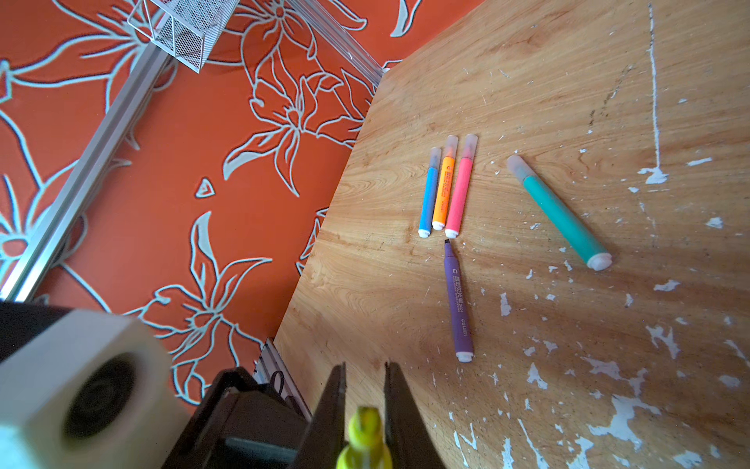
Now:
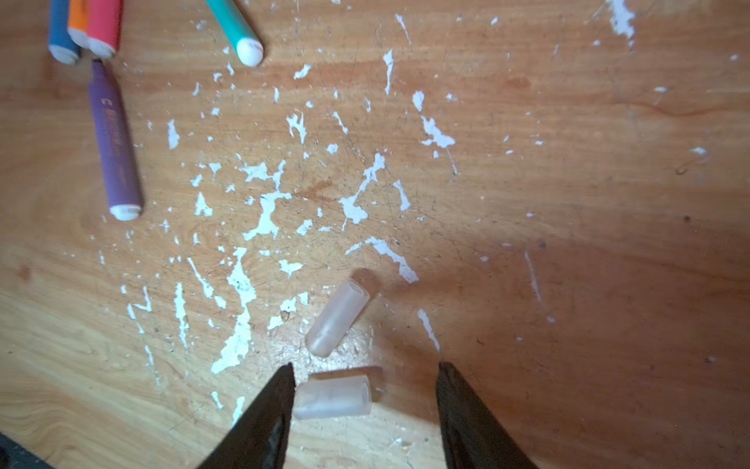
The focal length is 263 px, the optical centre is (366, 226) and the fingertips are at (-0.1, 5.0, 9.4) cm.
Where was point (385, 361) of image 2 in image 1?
out of view
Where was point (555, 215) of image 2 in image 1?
out of view
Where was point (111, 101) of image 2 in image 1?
[457, 270]
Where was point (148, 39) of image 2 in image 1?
[484, 229]
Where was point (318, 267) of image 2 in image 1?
out of view
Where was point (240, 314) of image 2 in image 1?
out of view
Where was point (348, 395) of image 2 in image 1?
out of view
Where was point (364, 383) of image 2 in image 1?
out of view
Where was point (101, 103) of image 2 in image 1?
[452, 272]
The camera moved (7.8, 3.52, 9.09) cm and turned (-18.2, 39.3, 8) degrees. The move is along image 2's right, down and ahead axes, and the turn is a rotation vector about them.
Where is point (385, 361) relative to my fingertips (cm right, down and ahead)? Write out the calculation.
In image 1: out of view, so can't triangulate
Depth by eye ≈ 12.9 cm
Right of the camera ≈ 0.9 cm
Down from the camera ≈ 6.2 cm
Offset = (right, down, depth) - fingertips = (0.9, 6.2, 12.9) - (-0.1, 5.0, 9.4) = (1.0, 1.2, 3.5) cm
If I closed now, would that point be between the fingertips? no
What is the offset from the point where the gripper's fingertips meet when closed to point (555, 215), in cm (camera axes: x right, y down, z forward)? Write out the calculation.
In image 1: out of view, so can't triangulate
Depth by eye ≈ 11.5 cm
Right of the camera = (x - centre x) · depth / focal length = (555 - 366) · 11.5 / 263 = 8.3 cm
Down from the camera = (y - centre y) · depth / focal length = (215 - 226) · 11.5 / 263 = -0.5 cm
Offset = (right, down, depth) - fingertips = (8.3, -0.5, 11.5) - (-0.1, 5.0, 9.4) = (8.4, -5.5, 2.1) cm
If I closed now, would that point be between the fingertips? no
